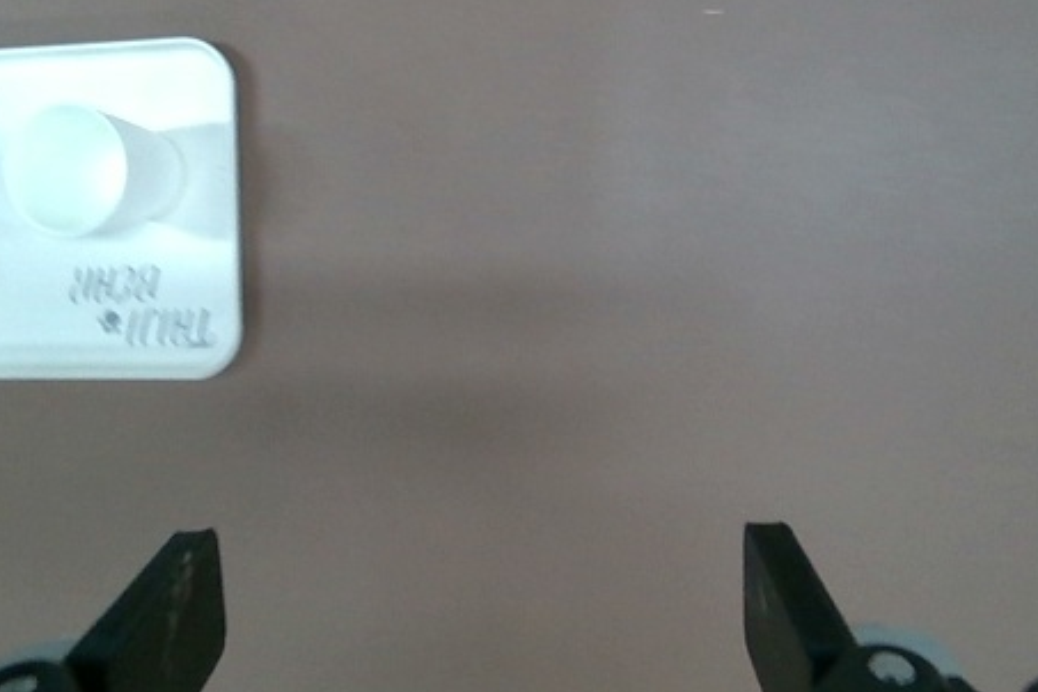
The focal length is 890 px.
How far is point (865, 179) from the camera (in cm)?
52.0
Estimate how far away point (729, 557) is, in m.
0.53
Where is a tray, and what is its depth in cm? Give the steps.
Pixel: (19, 301)
Edges: (24, 48), (34, 376)
Size in pixels = √((34 − 24)² + (376 − 48)²) = 328 px
Real size ≈ 22.1 cm
Depth = focal length × real size ÷ size in pixels = 890 × 22.1 ÷ 328 = 60.0 cm
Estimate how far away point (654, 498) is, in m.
0.54
